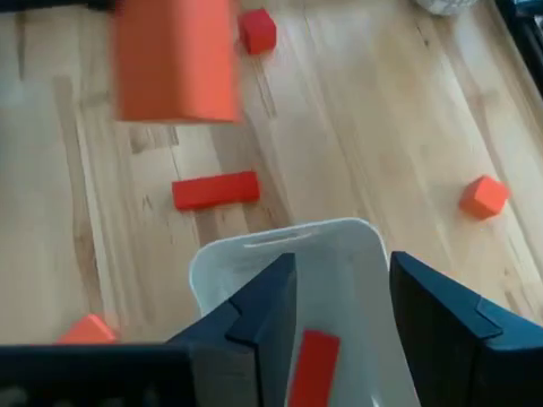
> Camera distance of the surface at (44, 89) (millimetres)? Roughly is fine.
375
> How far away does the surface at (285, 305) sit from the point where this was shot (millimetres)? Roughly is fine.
82
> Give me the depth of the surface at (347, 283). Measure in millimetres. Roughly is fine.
329
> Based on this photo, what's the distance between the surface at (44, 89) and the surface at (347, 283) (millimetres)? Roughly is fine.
343
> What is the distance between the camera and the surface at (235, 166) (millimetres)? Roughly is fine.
358
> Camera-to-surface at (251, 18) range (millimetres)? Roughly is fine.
374
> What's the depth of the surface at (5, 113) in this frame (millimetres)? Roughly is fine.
368
